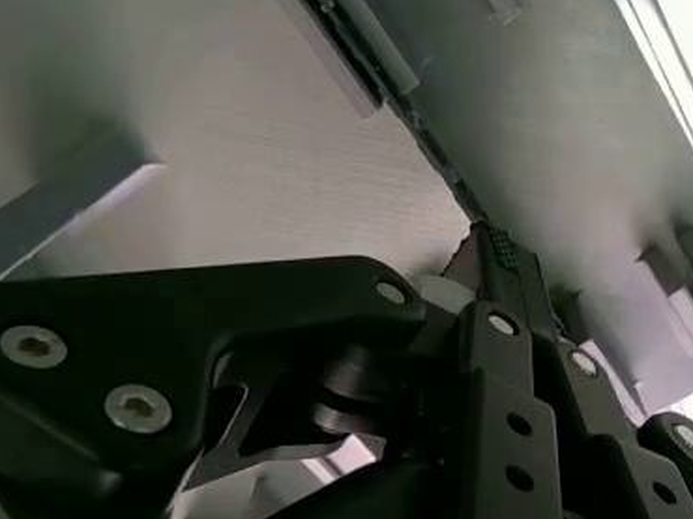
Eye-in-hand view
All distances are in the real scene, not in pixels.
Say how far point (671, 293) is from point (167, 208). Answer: 13.2 cm
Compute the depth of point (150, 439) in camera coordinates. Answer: 7.6 cm
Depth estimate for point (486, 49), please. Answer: 17.9 cm
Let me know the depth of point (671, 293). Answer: 17.2 cm
